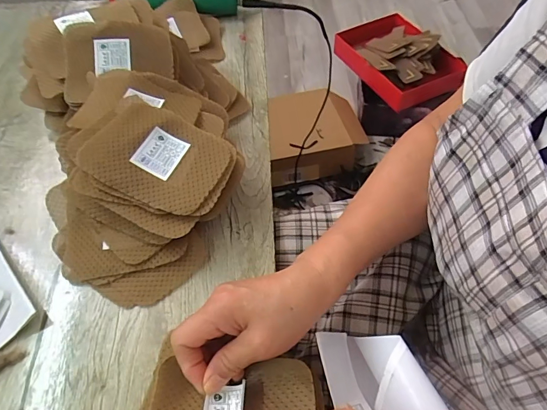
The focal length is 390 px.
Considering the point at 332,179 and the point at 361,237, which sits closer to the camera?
the point at 361,237

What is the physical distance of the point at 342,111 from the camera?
1.161 metres

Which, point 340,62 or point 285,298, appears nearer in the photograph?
point 285,298

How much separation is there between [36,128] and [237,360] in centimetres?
43.1

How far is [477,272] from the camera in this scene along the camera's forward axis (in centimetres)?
24.9

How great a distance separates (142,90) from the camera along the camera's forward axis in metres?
0.448

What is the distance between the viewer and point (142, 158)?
1.236 feet

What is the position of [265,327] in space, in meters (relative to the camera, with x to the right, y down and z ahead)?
(-0.005, 0.086, 0.272)

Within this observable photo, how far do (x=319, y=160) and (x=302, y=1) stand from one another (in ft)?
3.341

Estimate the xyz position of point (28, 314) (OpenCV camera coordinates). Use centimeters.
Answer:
(-22.1, 9.9, 35.1)

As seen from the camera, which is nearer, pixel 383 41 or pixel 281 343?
pixel 281 343

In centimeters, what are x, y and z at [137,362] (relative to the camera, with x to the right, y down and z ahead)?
(-11.9, 13.7, 33.8)

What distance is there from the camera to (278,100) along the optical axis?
1.165 metres

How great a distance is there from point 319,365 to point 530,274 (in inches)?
7.51

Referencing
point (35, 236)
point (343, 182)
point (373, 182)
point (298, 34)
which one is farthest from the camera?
point (298, 34)

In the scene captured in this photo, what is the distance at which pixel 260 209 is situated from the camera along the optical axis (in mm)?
431

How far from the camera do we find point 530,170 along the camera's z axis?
0.723ft

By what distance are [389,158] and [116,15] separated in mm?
364

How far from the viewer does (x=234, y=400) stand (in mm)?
288

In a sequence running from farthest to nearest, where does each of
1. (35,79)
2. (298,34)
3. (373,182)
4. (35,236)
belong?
(298,34)
(35,79)
(35,236)
(373,182)

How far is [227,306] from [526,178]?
20.5 cm

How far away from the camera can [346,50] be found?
1230 millimetres

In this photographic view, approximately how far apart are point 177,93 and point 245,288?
0.912 ft
